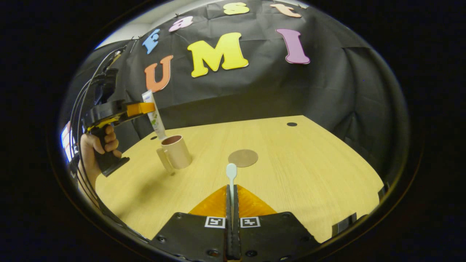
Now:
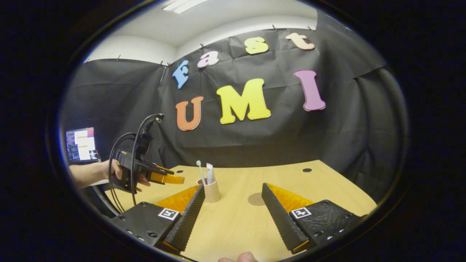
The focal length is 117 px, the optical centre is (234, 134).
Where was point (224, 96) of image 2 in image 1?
[196, 51]
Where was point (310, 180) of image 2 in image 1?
[297, 135]
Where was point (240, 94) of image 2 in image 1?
[213, 47]
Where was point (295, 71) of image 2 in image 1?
[277, 28]
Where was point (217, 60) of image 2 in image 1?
[191, 23]
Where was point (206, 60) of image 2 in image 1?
[179, 24]
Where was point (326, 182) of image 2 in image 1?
[317, 136]
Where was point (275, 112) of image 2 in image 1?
[253, 61]
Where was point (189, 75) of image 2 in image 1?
[159, 40]
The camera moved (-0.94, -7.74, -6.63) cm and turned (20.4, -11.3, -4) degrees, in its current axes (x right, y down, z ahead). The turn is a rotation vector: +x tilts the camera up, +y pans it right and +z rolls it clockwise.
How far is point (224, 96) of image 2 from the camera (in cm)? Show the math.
In image 1: (196, 51)
Lens distortion: too large to triangulate
Estimated depth: about 85.0 cm
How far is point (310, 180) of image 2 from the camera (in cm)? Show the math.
In image 1: (297, 135)
Lens distortion: too large to triangulate
Estimated depth: about 40.9 cm
